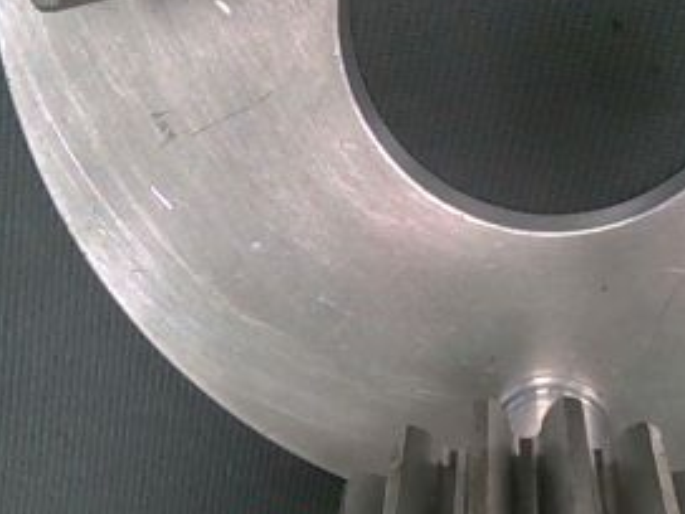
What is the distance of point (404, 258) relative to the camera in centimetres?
12.3

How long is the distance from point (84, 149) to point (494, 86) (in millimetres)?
52

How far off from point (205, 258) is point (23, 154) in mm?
30

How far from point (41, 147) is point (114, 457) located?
0.051 metres

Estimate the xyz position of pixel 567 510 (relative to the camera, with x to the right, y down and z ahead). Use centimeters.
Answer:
(1.9, 2.1, 8.0)

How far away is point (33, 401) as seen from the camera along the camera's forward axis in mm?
151

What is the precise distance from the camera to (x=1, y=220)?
0.141m

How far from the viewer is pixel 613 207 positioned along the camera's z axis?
0.120 metres

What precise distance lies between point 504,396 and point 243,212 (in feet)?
0.136

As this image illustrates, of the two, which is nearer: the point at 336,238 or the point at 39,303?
the point at 336,238

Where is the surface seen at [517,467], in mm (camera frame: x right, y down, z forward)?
(16, 20, 88)

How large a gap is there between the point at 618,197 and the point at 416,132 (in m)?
0.026

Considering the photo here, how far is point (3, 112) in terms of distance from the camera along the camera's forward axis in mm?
135

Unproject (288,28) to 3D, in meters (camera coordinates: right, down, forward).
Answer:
(-0.006, -0.026, 0.115)

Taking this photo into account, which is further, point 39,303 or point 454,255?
point 39,303

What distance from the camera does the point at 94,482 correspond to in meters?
0.154

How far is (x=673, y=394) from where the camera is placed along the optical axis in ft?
0.402

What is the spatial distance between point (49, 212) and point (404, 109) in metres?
0.052

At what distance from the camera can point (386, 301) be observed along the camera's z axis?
0.125 metres

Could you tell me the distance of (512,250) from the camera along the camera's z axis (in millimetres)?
120
